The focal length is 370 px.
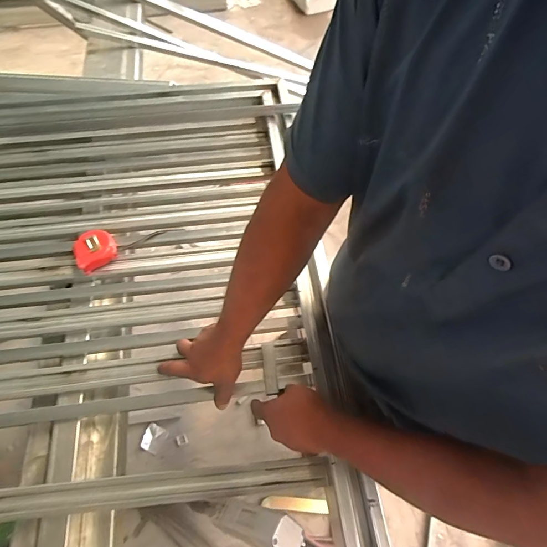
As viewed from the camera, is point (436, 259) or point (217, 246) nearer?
point (436, 259)

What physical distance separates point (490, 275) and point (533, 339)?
43 millimetres

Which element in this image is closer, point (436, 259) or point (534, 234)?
point (534, 234)

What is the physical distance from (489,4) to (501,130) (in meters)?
0.059

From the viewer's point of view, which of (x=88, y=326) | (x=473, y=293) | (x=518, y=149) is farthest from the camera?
(x=88, y=326)

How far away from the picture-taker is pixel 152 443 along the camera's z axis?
125.4 centimetres

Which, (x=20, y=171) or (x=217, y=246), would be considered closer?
(x=217, y=246)

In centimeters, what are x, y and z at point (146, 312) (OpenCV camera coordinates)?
(-22.3, 6.8, 65.7)

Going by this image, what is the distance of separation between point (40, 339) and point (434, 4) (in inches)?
27.94

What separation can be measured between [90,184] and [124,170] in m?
0.075

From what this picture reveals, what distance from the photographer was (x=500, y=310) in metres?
0.220

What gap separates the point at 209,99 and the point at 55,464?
766 millimetres

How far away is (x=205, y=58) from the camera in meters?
1.217

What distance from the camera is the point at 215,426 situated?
4.314 feet

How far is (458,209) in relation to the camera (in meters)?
0.210

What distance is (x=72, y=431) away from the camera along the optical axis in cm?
59.2

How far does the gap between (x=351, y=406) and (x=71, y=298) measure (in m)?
0.518

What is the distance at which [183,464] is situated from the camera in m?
1.208

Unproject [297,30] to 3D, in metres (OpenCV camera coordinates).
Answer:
(0.158, -1.597, 2.460)

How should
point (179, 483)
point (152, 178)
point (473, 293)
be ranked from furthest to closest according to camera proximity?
point (152, 178) → point (179, 483) → point (473, 293)

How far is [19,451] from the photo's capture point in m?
1.151

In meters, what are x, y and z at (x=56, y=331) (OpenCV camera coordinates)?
(-0.374, 0.100, 0.645)

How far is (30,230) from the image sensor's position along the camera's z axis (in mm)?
750
